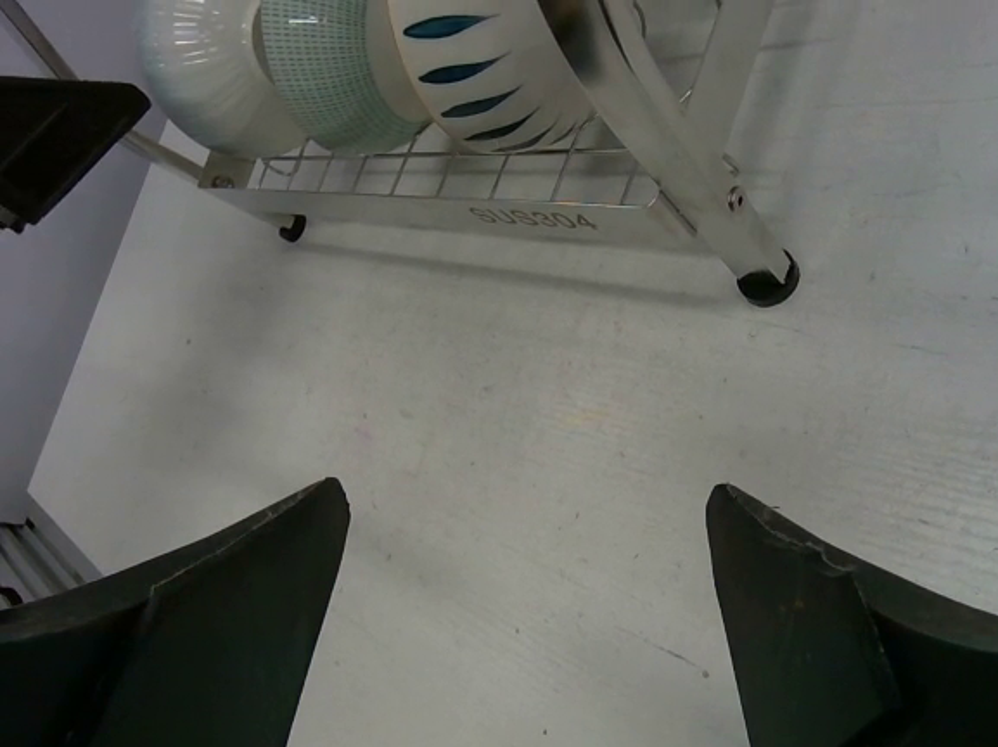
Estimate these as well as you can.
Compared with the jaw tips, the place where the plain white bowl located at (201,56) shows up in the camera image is higher.
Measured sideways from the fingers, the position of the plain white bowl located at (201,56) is 18.5 cm left.
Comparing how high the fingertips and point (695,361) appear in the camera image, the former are lower.
